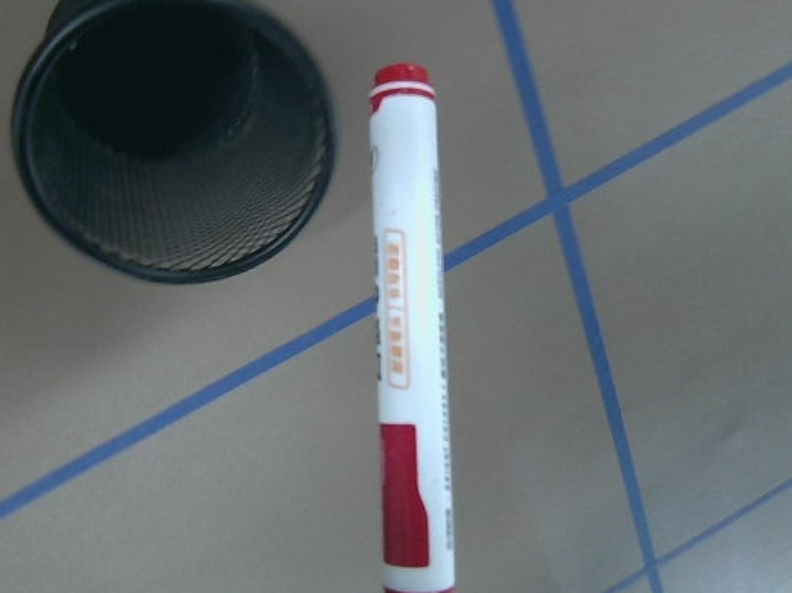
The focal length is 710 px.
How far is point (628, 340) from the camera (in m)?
0.46
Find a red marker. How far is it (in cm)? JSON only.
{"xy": [414, 388], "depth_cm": 13.6}
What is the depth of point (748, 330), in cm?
49.1
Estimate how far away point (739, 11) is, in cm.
34.4
